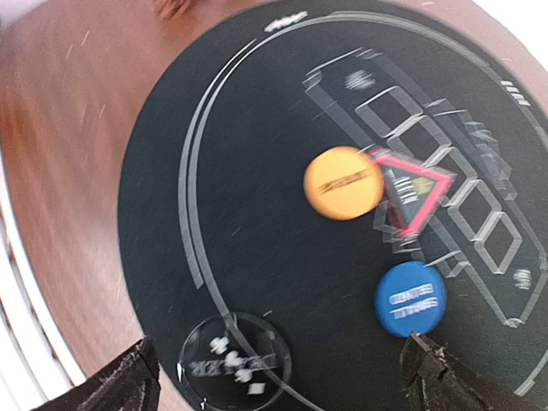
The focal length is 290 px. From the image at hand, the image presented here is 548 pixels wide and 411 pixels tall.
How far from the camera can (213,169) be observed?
0.611 feet

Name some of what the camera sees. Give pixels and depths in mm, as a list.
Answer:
- mat (223, 172): 186 mm

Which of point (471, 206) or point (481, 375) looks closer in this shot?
point (481, 375)

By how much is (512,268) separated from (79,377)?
1.077 ft

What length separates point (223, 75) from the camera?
215mm

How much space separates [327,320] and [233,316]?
2.16 inches

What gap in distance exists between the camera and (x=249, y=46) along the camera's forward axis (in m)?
0.23

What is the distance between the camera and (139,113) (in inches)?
7.76

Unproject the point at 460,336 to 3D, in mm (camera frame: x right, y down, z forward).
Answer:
(127, 93, 160)

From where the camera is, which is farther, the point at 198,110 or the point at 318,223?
the point at 198,110

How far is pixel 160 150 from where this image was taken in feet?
0.61

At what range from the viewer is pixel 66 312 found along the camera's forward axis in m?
0.15

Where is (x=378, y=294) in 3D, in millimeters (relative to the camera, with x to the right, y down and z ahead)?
(62, 56, 166)

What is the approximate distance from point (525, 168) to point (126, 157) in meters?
0.36

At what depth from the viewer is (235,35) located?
234 millimetres

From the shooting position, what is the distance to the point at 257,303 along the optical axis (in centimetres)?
16.0

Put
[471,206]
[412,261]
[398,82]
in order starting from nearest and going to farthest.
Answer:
[412,261]
[471,206]
[398,82]
